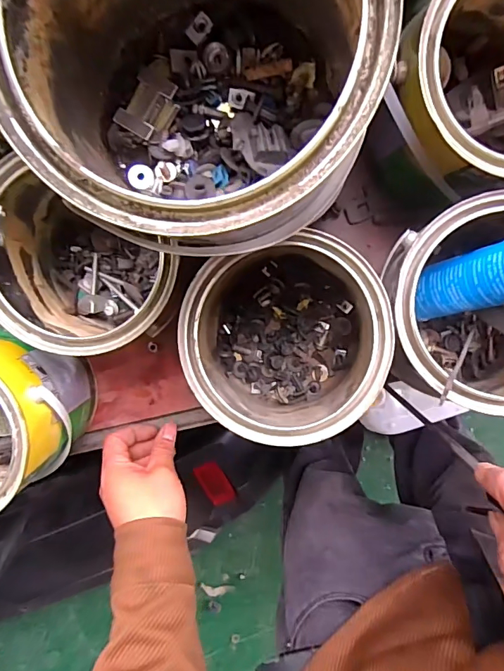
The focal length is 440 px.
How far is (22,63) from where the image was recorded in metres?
0.204

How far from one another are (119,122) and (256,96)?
93 millimetres

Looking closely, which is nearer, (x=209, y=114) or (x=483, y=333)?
(x=209, y=114)

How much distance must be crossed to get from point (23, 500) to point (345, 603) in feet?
2.354

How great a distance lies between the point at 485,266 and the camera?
334 millimetres

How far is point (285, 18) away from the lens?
0.286m

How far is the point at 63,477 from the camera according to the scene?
937 mm

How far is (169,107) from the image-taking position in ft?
0.987

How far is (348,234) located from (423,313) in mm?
129

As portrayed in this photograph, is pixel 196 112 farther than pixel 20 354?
No

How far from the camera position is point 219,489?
936mm

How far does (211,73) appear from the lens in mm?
299

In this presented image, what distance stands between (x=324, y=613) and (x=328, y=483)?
27.8 centimetres

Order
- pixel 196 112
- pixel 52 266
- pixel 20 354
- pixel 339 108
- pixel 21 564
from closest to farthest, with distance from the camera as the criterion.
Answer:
1. pixel 339 108
2. pixel 196 112
3. pixel 20 354
4. pixel 52 266
5. pixel 21 564

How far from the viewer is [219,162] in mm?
300

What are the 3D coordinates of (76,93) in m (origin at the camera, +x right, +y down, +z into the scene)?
(-0.105, -0.144, 0.264)

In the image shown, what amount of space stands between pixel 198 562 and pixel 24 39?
138.6cm

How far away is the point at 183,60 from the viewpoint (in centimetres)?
29.4

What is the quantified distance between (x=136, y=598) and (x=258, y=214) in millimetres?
346

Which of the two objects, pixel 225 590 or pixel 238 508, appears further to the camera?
pixel 225 590

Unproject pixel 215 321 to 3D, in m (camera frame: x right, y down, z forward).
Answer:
(-0.039, -0.016, 0.480)

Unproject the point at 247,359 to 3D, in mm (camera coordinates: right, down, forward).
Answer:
(-5, 26, 472)

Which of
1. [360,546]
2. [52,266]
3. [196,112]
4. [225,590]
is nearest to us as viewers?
[196,112]
